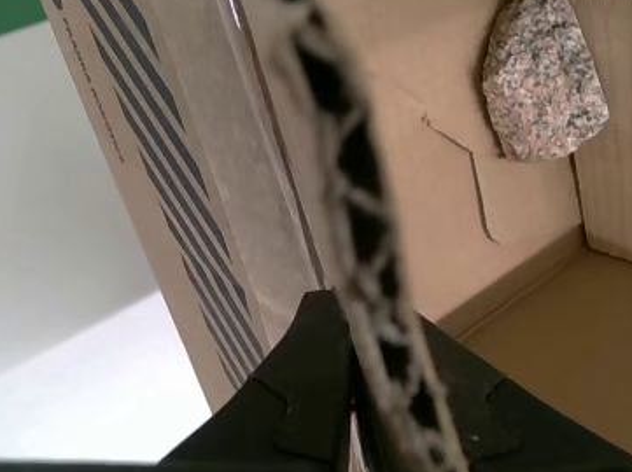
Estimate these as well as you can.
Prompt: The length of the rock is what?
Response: It measures roughly 62 mm.

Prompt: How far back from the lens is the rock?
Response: 252 mm.

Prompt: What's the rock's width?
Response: Probably around 42 mm.

